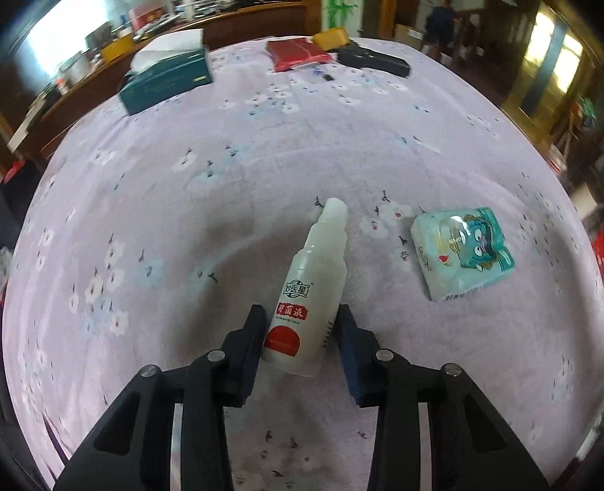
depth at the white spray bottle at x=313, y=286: 0.105 m
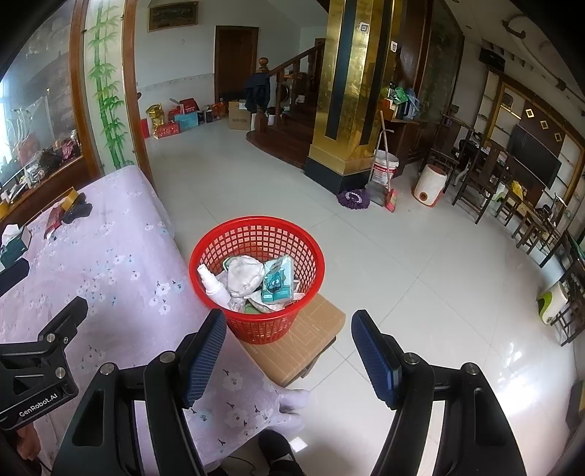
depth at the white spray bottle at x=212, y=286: 0.312 m
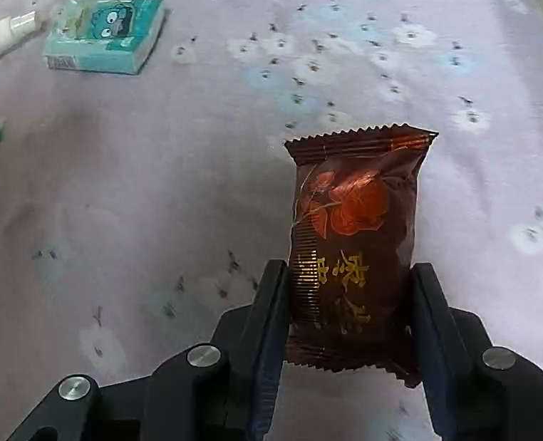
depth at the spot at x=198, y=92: 0.243 m
